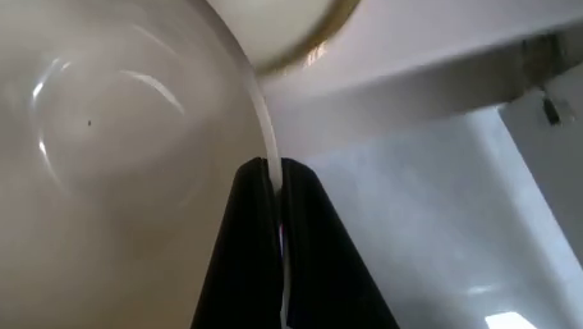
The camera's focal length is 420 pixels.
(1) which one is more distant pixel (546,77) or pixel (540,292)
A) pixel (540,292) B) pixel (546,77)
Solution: A)
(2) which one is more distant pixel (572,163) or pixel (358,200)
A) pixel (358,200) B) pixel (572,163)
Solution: A)
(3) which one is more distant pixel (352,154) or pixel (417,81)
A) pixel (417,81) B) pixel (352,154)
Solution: B)
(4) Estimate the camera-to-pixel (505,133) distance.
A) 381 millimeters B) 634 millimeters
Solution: B)
